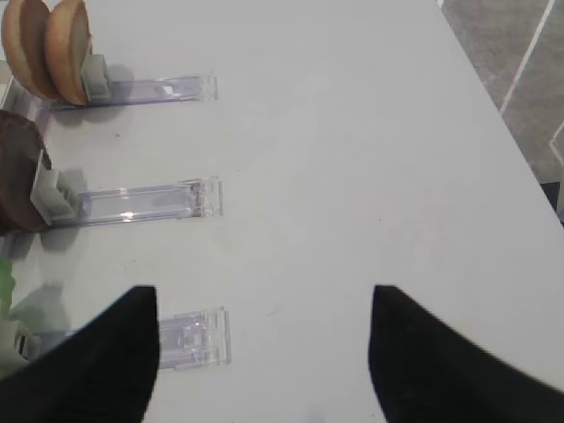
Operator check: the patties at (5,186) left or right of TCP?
Left, I think.

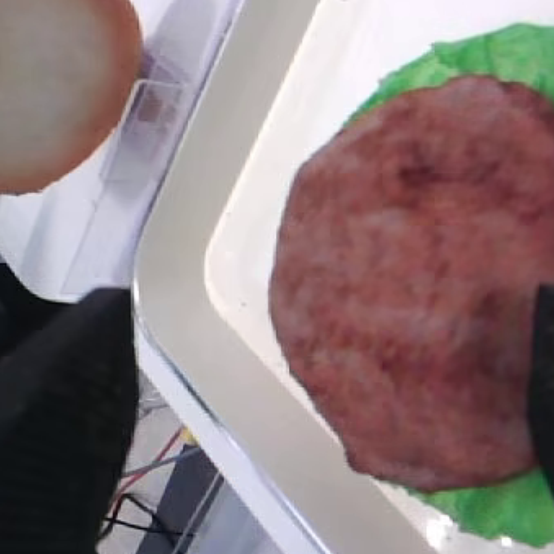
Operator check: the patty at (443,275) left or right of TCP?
Right, I think.

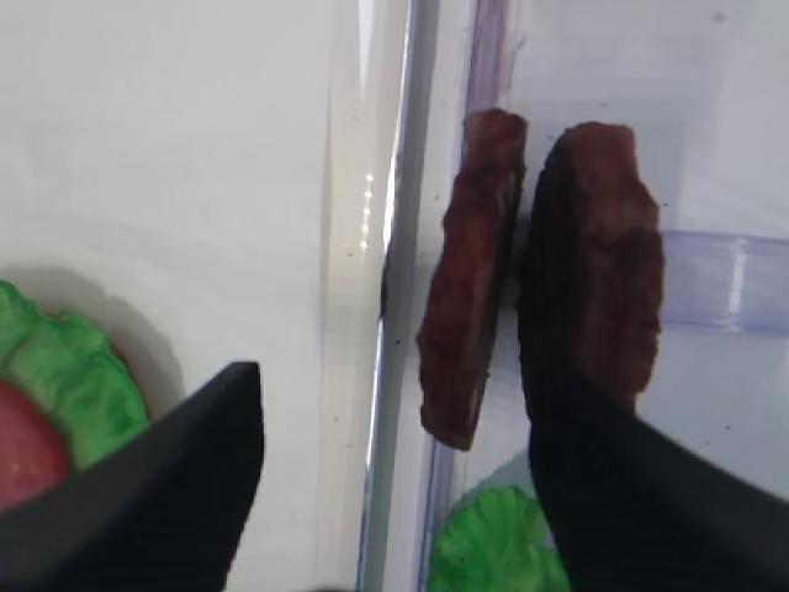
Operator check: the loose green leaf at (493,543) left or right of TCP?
Right, I think.

